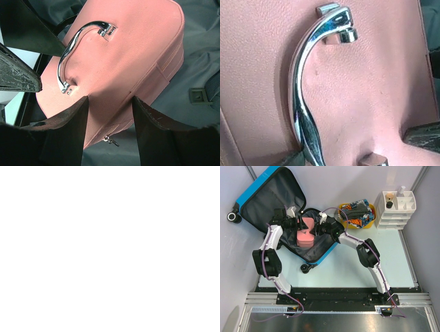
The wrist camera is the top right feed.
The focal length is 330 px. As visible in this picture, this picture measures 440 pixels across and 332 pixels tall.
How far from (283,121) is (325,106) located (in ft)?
0.070

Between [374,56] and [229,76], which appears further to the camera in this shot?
[374,56]

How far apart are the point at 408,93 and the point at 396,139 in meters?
0.028

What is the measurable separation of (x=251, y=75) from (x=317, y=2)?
0.043 m

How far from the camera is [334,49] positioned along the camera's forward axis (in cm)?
15.8

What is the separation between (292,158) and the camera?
0.137 meters

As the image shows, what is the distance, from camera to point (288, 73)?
5.74 inches

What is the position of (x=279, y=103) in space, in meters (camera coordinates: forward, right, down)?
(0.145, -0.020, 0.009)

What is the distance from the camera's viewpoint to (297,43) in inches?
5.81

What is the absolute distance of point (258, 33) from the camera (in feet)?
0.455

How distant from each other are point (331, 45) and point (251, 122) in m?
0.049

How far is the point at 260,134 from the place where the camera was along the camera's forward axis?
142mm

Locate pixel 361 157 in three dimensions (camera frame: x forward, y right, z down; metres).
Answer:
(0.172, 0.016, 0.039)

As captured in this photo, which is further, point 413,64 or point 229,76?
point 413,64

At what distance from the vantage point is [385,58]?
0.177 metres

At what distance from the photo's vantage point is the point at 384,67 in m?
0.177

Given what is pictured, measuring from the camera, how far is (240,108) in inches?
5.41

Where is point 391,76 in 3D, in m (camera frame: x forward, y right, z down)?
(0.181, 0.034, -0.004)

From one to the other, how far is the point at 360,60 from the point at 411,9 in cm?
4.7

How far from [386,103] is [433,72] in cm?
5.8
